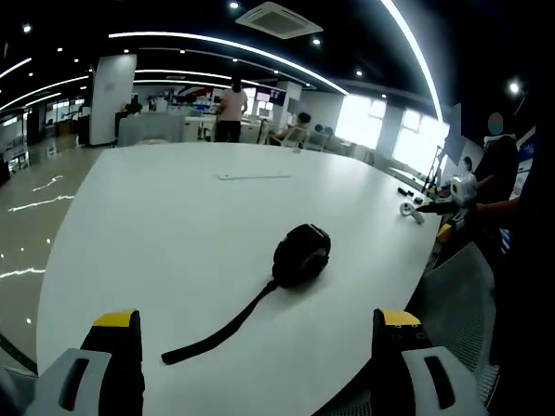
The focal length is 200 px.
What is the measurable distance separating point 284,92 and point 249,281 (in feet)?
13.373

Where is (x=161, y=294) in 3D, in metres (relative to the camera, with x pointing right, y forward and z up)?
(-0.150, 0.206, -0.112)

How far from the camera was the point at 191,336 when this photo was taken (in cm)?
17.1

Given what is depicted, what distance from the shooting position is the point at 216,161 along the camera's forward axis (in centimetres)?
76.9

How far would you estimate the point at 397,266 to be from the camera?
0.382 m

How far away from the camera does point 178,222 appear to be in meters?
0.351

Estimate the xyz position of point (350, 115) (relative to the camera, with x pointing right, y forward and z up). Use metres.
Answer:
(2.188, 5.180, 2.774)

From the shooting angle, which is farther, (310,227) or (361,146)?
(361,146)

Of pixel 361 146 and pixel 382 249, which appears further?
pixel 361 146

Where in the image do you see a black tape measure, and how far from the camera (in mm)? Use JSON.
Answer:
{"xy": [301, 253], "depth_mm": 248}

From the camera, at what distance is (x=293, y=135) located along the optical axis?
2.872m

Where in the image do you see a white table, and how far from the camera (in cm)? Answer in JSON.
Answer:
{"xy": [167, 233], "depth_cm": 31.5}

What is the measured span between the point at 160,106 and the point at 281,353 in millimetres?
5852

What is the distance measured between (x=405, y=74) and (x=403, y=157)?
2.140 meters

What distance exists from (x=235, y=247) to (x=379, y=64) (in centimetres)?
495.2

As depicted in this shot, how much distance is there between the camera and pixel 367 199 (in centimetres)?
78.1

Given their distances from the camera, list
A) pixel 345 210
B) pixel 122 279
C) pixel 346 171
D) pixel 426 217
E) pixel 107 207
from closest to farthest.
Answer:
pixel 122 279 < pixel 107 207 < pixel 345 210 < pixel 426 217 < pixel 346 171

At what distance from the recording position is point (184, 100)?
510.3 centimetres

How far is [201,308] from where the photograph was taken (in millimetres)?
208
